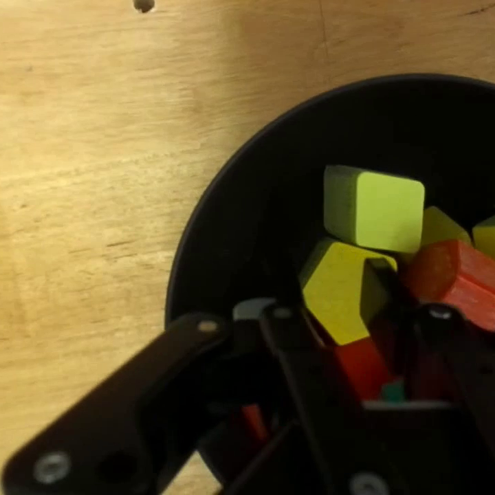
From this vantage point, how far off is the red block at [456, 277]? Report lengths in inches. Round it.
Roughly 7 in
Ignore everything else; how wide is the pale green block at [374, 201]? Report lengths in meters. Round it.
Roughly 0.03 m
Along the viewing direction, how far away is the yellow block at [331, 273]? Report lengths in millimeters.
Roughly 193 mm
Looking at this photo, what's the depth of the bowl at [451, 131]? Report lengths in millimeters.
Roughly 192 mm
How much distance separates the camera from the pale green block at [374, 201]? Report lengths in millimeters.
Roughly 188 mm
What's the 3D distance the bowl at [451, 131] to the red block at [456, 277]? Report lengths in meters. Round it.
Roughly 0.06 m
